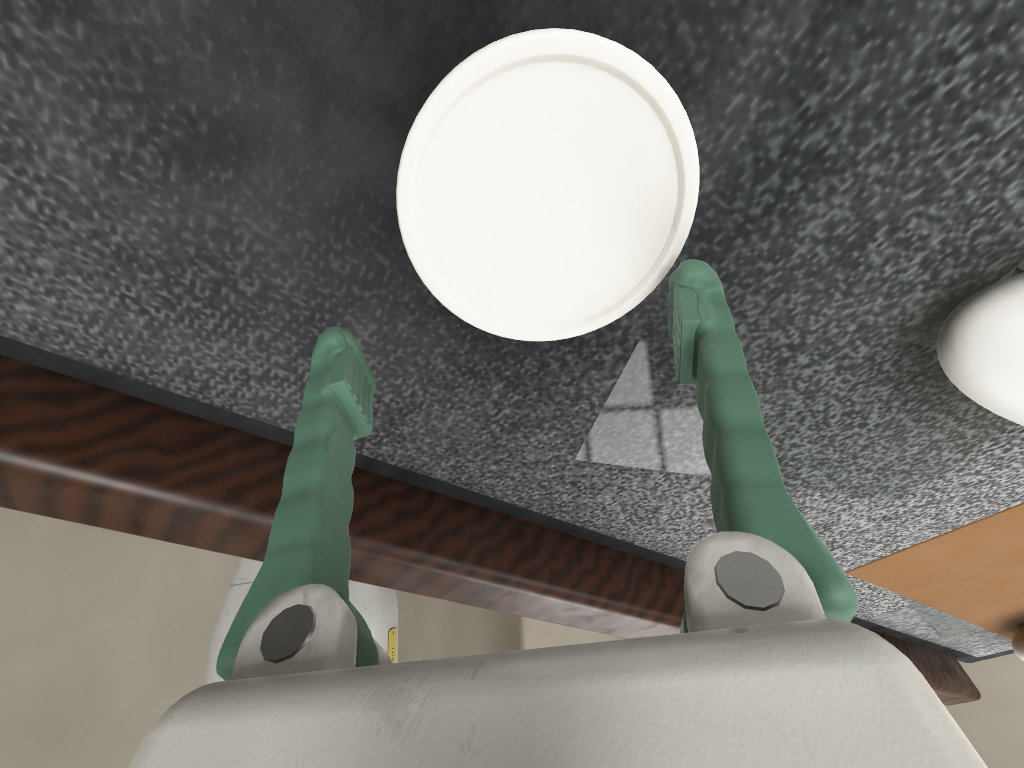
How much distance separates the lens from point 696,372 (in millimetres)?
138

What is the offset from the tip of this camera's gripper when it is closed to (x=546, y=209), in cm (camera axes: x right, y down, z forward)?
(1.2, -3.8, -2.8)

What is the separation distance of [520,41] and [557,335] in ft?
0.327

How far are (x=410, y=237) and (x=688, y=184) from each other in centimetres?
9.7

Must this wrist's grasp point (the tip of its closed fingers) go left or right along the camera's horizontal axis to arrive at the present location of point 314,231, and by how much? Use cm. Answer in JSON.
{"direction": "left", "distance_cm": 9.1}

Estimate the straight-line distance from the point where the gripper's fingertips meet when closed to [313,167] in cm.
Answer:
10.8

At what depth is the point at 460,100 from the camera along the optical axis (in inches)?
4.91

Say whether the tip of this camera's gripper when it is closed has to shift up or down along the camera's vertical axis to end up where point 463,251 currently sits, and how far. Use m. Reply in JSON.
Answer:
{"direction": "up", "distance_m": 0.026}

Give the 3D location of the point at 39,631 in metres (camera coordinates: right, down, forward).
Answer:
(-1.570, 0.822, 1.406)

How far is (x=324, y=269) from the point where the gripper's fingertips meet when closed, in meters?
0.104

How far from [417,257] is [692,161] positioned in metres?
0.098

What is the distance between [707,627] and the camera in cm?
6.1

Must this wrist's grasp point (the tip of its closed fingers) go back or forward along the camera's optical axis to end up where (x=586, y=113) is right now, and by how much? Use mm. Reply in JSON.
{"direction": "back", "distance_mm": 47}

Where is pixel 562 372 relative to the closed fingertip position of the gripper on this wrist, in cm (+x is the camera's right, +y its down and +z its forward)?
(3.1, 1.6, 8.4)

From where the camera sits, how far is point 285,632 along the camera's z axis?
7.2 cm

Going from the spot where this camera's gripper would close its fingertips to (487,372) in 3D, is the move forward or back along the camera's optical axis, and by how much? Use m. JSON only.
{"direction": "forward", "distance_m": 0.082}

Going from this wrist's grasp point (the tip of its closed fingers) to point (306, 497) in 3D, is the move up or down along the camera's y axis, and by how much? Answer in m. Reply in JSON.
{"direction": "down", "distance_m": 0.050}

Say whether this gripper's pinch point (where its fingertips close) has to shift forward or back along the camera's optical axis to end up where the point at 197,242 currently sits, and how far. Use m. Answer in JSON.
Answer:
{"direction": "forward", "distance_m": 0.023}

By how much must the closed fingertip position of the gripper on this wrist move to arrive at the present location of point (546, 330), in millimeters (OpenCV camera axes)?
(15, 0, 5)

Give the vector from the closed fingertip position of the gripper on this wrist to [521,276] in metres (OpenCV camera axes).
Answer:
(0.004, -0.019, -0.011)
